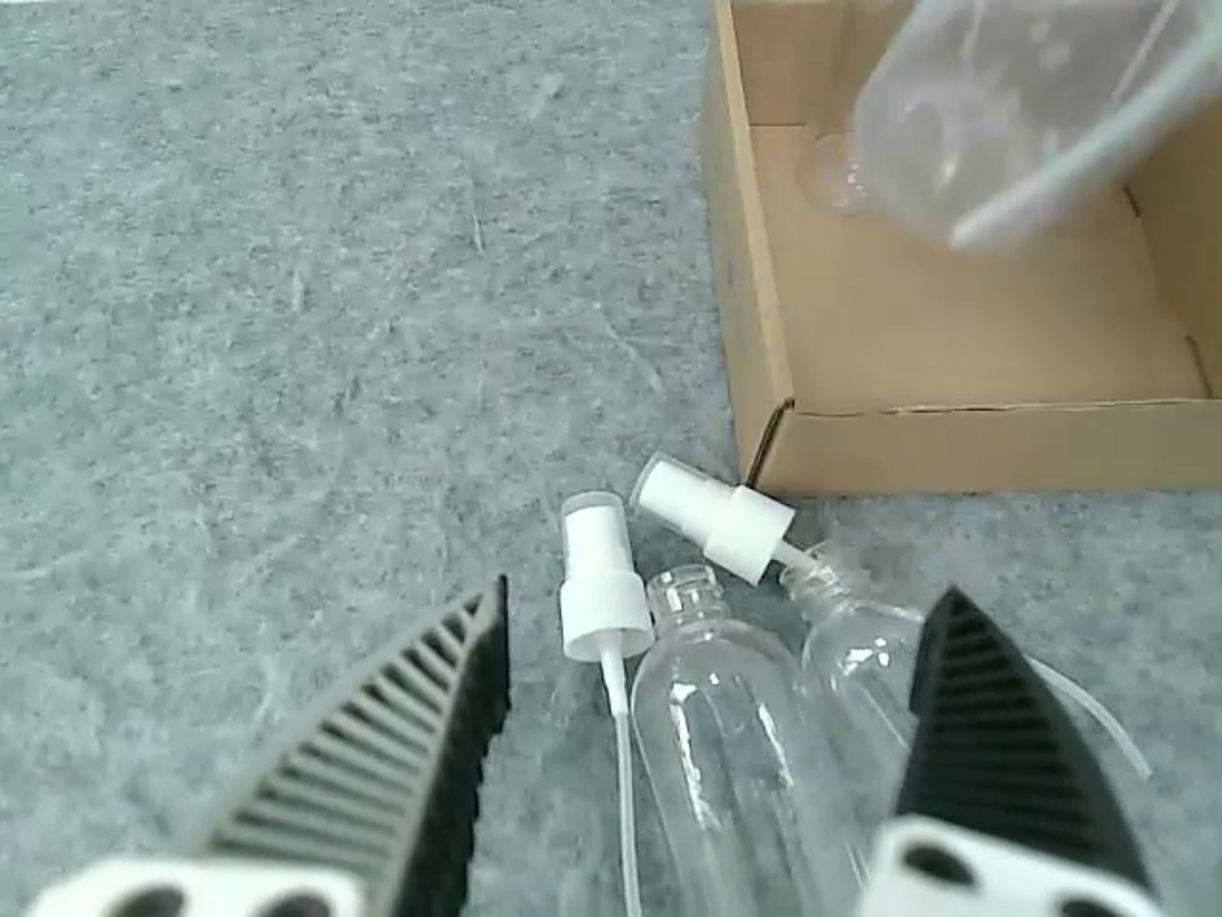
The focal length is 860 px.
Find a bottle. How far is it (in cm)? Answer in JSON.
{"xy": [745, 774], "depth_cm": 21.5}
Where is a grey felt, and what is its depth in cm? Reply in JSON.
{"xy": [354, 268], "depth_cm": 28.9}
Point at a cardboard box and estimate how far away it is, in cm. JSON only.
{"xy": [898, 363], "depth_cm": 27.1}
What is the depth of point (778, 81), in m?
0.301
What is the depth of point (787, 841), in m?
0.208
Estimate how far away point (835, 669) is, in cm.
22.6
